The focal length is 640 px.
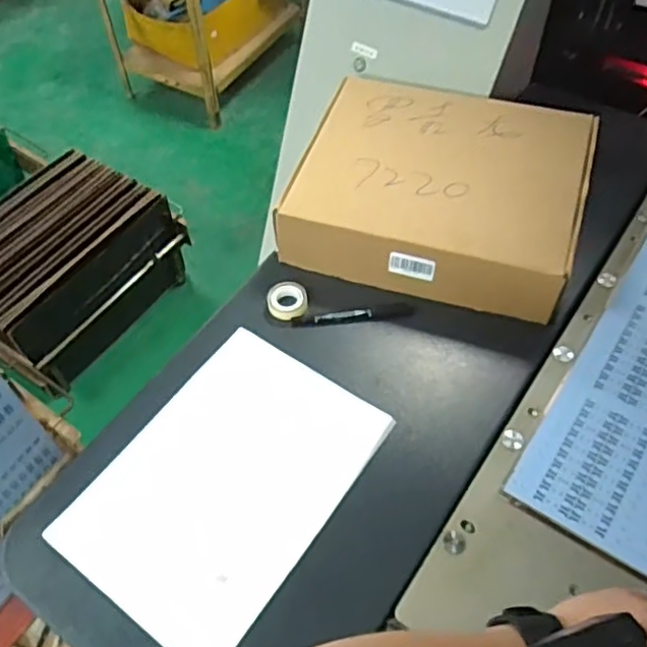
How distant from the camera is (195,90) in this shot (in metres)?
2.210

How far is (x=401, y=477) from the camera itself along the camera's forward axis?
60.2 cm

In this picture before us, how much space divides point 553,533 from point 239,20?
2.078 metres

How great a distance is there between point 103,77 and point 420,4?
189.7cm

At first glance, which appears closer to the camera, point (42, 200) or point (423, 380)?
point (423, 380)

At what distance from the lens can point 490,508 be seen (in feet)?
1.912

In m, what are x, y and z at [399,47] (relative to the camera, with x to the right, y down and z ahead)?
(0.103, -0.379, 0.897)

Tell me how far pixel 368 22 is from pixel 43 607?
82.1 centimetres

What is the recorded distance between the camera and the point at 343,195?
2.375 ft

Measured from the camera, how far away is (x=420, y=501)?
587 millimetres

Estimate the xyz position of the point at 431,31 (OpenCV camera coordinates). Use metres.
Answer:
(0.143, -0.387, 0.866)

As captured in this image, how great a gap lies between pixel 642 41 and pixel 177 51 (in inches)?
63.83

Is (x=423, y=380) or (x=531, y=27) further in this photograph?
(x=531, y=27)

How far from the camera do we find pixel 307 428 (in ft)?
3.664

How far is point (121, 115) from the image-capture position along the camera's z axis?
2280mm

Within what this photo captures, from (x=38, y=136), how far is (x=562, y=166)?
2.010 m

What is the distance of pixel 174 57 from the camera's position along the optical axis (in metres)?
2.175

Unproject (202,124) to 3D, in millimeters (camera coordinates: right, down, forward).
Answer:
(-432, -709, 2283)

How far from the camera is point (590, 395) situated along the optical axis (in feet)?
2.130

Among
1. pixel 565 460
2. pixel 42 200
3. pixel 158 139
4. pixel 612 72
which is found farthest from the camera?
pixel 158 139

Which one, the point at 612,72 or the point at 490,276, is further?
the point at 612,72

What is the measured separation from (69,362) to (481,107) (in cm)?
117.0

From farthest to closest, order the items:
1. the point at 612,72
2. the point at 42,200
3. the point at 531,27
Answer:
the point at 42,200
the point at 612,72
the point at 531,27
